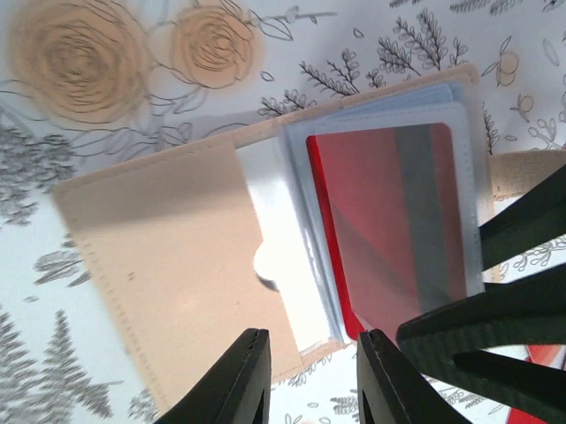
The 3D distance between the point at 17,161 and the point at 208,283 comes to 0.075 metres.
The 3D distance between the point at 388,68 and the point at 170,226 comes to 0.101 metres.
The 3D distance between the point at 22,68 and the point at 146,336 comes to 0.100 metres.
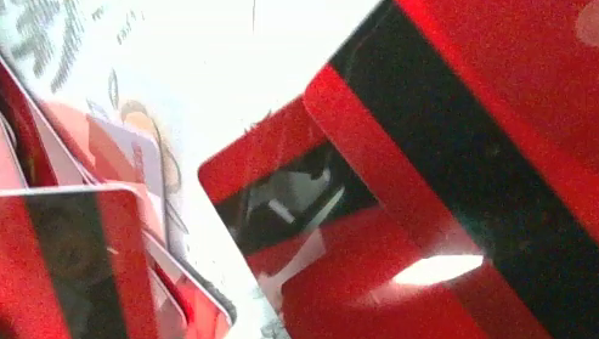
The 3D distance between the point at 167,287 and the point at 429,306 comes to 0.058 metres.
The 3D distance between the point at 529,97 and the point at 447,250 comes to 0.021 metres.
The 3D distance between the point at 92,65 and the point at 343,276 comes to 0.060 metres.
